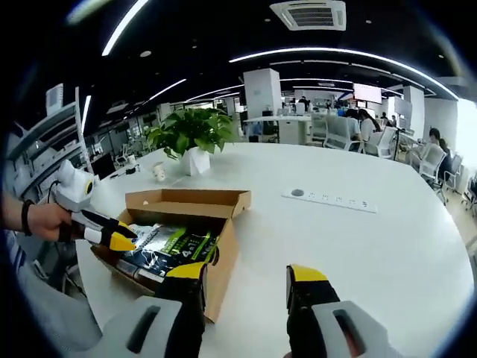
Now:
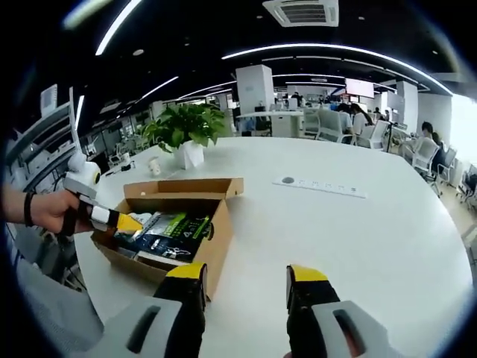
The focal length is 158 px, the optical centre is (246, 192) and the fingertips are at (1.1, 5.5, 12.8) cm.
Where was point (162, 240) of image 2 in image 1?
[160, 258]
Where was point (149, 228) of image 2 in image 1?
[147, 242]
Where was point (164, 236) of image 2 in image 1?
[162, 253]
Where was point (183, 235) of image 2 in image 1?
[182, 254]
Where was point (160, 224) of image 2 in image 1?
[159, 239]
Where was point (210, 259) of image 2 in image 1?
[215, 283]
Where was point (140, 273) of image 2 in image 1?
[139, 289]
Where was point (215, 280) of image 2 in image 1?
[218, 301]
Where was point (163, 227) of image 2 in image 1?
[162, 242]
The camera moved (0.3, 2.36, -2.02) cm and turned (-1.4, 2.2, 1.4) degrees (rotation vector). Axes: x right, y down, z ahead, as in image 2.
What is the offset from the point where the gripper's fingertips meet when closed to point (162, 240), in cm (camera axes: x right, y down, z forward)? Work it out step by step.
Match in image 1: (160, 258)
Lens distortion: too large to triangulate
Depth by eye ≈ 23.0 cm
Right of the camera ≈ -14.2 cm
Down from the camera ≈ 8.1 cm
From the fingertips = (right, down, depth) - fingertips = (-14.2, 8.1, 23.0) - (1.1, 5.5, 12.8) = (-15.3, 2.6, 10.2) cm
Between the fingers? no
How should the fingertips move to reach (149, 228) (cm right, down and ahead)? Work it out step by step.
Match in image 1: (147, 242)
Lens distortion: too large to triangulate
Depth by eye ≈ 25.7 cm
Right of the camera ≈ -18.6 cm
Down from the camera ≈ 7.0 cm
From the fingertips = (right, down, depth) - fingertips = (-18.6, 7.0, 25.7) - (1.1, 5.5, 12.8) = (-19.7, 1.5, 12.9) cm
Between the fingers? no
